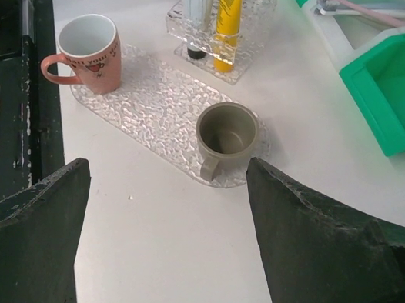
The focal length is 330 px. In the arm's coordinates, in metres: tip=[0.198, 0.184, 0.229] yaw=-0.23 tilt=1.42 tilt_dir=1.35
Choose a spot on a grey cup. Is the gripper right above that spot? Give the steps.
Grey cup: pixel (225, 135)
Where the gripper would land: (186, 252)
Gap right in the image: about 0.049 m
Gap up in the image: about 0.127 m
Image right, in the arm's axes = (cos(yaw), sin(yaw)) = (cos(-0.23), sin(-0.23)) = (0.974, -0.228)
Image up, in the arm's axes = (-sin(yaw), cos(yaw)) = (0.228, 0.974)
Move = gap right * image right + gap up * image up = 0.049 * (0.974, -0.228) + 0.127 * (0.228, 0.974) = (0.077, 0.113) m
Goal = tip + move = (0.198, 0.184) + (0.077, 0.113) = (0.275, 0.297) m
Distance to move = sqrt(0.077^2 + 0.113^2) = 0.137 m
Lined up (within 0.02 m)? 0.137 >= 0.02, so no
